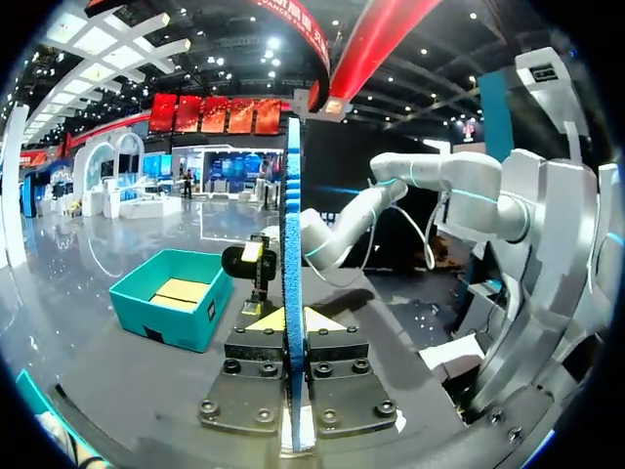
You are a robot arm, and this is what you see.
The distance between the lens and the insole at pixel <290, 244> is 0.09 m.
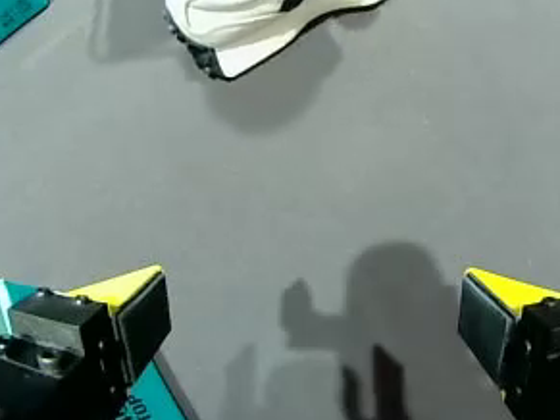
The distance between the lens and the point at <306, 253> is 0.31 m.
